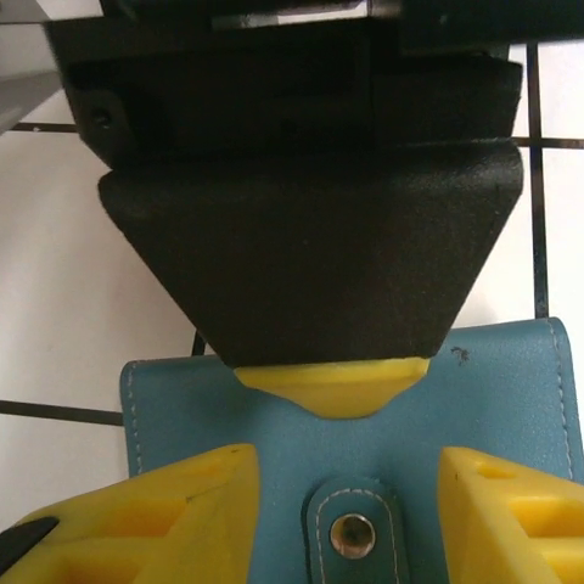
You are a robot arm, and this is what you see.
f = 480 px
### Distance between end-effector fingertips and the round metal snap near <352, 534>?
2.1 cm.

